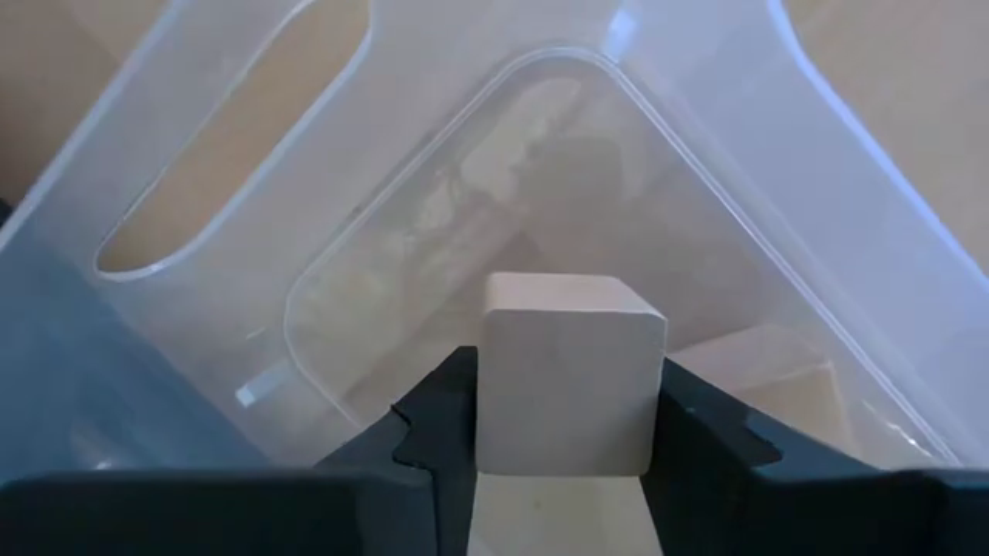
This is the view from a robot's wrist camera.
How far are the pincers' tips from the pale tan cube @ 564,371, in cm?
Roughly 3.3 cm.
